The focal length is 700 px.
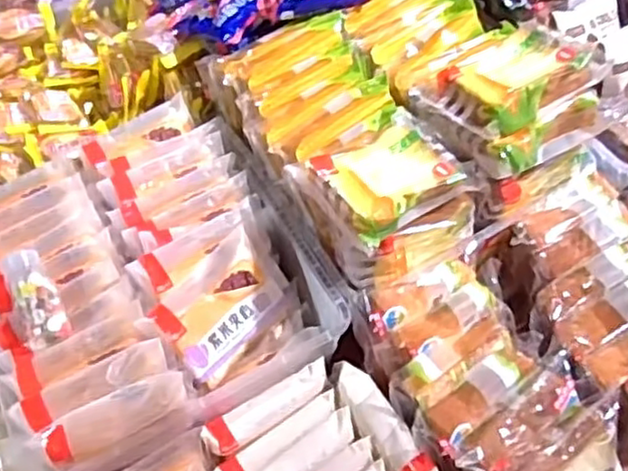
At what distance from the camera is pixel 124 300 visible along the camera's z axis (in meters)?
0.62

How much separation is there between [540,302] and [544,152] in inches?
5.33

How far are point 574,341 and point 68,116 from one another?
57.8 centimetres

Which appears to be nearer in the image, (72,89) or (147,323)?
(147,323)

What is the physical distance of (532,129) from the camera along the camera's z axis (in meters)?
0.60

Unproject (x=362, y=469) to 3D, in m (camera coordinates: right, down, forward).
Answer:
(0.040, 0.197, 0.591)

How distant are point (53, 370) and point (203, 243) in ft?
0.55

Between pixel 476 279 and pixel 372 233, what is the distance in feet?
0.46

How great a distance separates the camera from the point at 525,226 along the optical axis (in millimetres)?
647

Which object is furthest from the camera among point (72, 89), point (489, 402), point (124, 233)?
point (72, 89)

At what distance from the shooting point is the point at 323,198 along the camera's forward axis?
1.914ft

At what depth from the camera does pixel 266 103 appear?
26.85 inches

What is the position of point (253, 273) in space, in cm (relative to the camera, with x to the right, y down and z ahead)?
(-5.5, 3.4, 64.0)

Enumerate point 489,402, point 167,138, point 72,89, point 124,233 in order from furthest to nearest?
point 72,89
point 167,138
point 124,233
point 489,402

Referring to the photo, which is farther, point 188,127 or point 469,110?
point 188,127

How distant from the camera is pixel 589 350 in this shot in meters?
0.61

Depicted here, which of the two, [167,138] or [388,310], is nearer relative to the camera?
[388,310]

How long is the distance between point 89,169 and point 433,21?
1.236 ft

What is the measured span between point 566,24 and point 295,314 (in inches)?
15.54

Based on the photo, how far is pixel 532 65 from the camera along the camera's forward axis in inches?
24.76

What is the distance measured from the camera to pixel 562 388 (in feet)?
1.89

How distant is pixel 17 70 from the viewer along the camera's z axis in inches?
33.91

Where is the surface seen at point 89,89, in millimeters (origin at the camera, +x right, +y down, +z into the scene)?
(-268, -175, 836)
